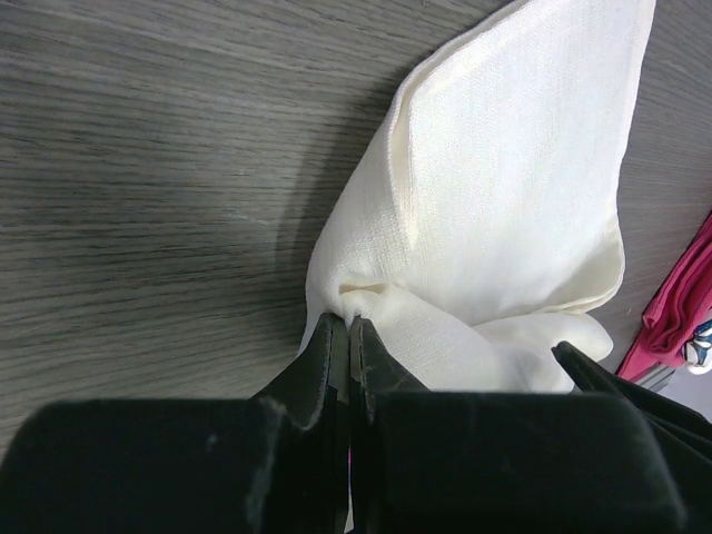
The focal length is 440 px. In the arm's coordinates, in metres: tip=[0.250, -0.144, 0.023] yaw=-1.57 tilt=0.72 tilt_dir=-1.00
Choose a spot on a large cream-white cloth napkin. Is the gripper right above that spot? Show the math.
Large cream-white cloth napkin: pixel (471, 238)
Where the gripper would land: (325, 305)
Offset right in the picture ≈ 0.071 m
Offset up in the picture ≈ 0.008 m
Picture right, in the arm's axes = (cos(yaw), sin(yaw)) = (cos(-1.57), sin(-1.57)) = (0.001, -1.000)
Picture up, in the arm's axes = (-sin(yaw), cos(yaw)) = (1.000, 0.001)
Move = offset right · picture right + offset up · picture up = 0.071 · (0.001, -1.000) + 0.008 · (1.000, 0.001) = (0.008, -0.071) m
Target = tip + move = (0.250, -0.144) + (0.008, -0.071) = (0.258, -0.215) m
Distance to move = √(0.008² + (-0.071)²) = 0.071 m
Lined up (within 0.02 m)? 0.071 ≥ 0.02, so no
